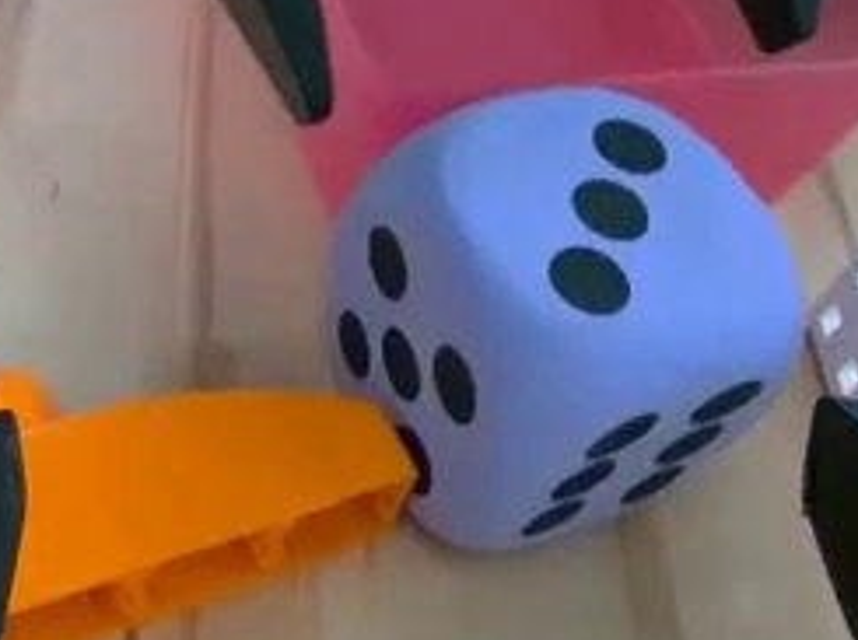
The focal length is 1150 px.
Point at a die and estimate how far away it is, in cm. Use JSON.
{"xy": [569, 299], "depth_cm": 21.8}
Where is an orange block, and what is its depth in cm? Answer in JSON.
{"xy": [204, 491], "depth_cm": 23.7}
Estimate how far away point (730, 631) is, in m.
0.27
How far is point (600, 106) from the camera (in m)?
0.25
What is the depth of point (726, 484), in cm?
30.1
